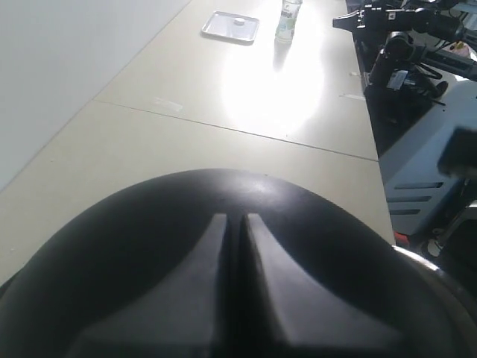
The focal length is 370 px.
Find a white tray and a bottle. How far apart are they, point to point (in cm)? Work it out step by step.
White tray: at (230, 27), depth ~ 126.4 cm
Bottle: at (286, 19), depth ~ 120.1 cm
Gap across the image ~ 18.3 cm
Depth gap = 126.4 - 120.1 = 6.3 cm
Straight-line distance = sqrt(gap across the image**2 + depth gap**2) = sqrt(18.3**2 + 6.3**2) = 19.4 cm
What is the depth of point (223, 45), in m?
1.159
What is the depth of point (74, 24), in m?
0.691
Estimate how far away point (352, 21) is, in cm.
114.8
